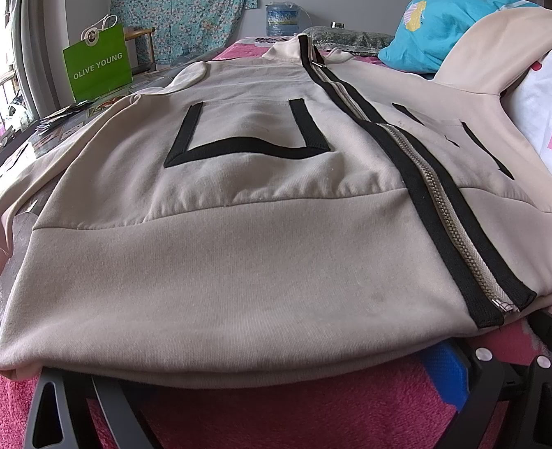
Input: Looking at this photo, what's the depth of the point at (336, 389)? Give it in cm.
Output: 6.8 centimeters
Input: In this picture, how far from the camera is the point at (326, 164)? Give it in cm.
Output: 11.7 centimeters
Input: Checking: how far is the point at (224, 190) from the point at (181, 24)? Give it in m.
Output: 2.024 meters
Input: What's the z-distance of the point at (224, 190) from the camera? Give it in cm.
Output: 10.3 centimeters
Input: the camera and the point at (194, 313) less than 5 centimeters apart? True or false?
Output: false
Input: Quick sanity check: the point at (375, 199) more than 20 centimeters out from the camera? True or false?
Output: false
